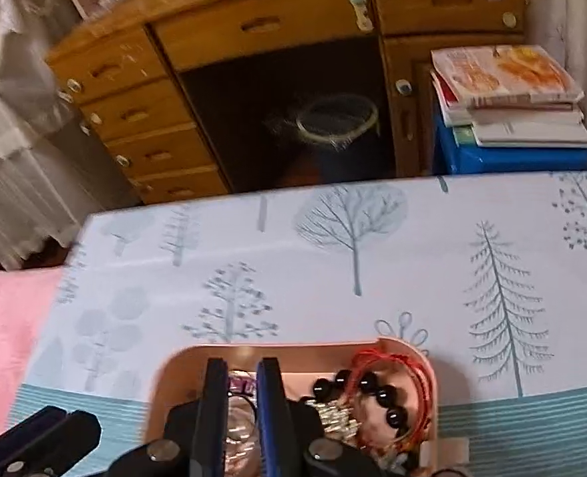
I'd like to know the distance between the spot at pixel (x=320, y=335) and the spot at pixel (x=34, y=90). In mm, please. Answer: 1145 mm.
Tell me the distance between the camera and the spot at pixel (x=487, y=51). In mm, please. Answer: 664 mm.
Give me the depth of the spot at pixel (x=513, y=415). In mm, please. Answer: 220 mm.
Camera distance of the spot at pixel (x=320, y=65), in mm? Answer: 1231 mm.
Camera-wise, the spot at pixel (x=34, y=90) or the spot at pixel (x=522, y=22), which is closer? Answer: The spot at pixel (x=522, y=22).
The spot at pixel (x=540, y=55) nearer to the lens than the spot at pixel (x=320, y=335)? Answer yes or no. Answer: No.
Tell me the distance between the spot at pixel (x=320, y=65) and the spot at pixel (x=522, y=22). In mm, please. Answer: 681 mm.
